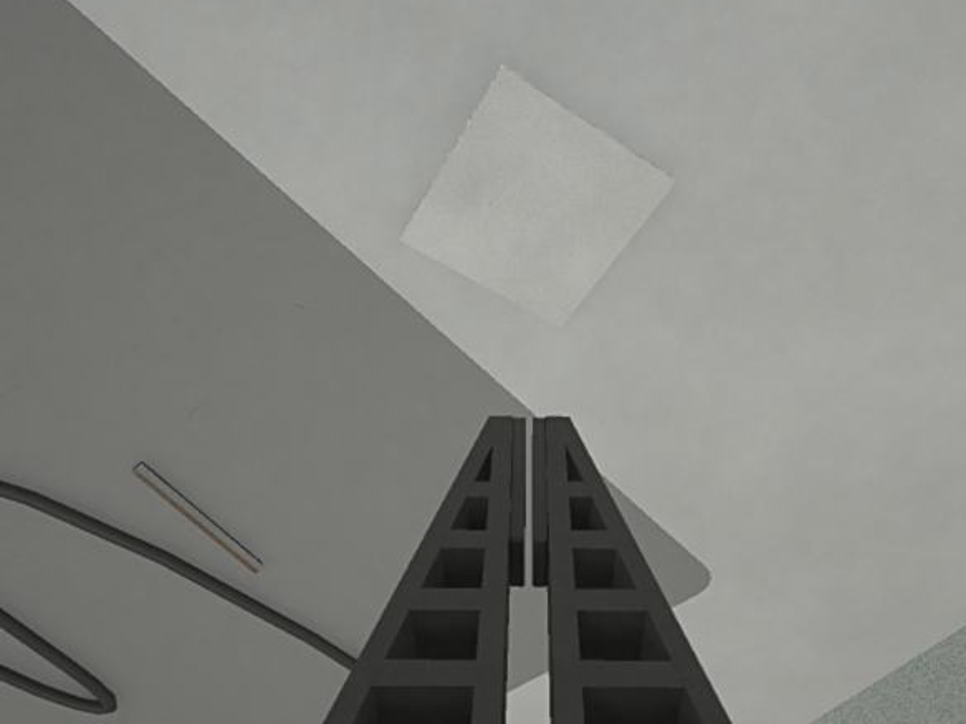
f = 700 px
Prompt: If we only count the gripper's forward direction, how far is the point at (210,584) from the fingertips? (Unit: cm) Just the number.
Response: 9.3

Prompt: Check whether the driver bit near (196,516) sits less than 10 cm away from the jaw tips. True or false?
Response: false

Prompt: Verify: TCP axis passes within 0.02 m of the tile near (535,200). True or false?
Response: true

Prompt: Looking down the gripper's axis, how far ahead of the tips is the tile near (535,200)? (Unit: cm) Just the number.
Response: 9.6

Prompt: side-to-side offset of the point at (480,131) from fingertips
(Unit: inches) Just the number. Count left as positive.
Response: 0.5

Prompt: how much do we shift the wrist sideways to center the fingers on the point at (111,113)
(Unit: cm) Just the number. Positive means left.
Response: 11.5

